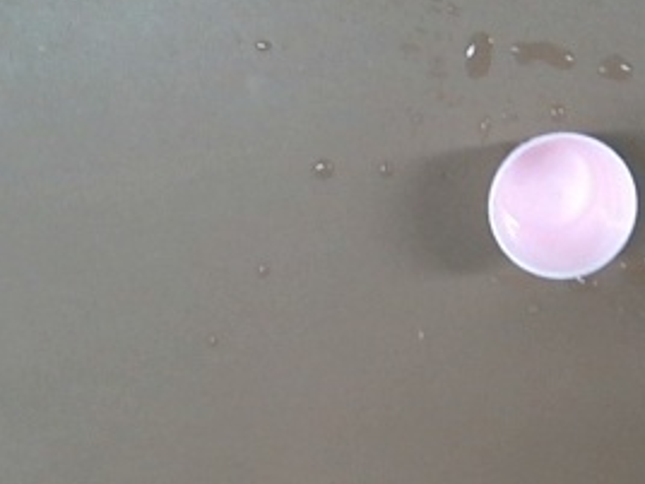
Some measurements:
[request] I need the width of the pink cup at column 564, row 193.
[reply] 7.7 centimetres wide.
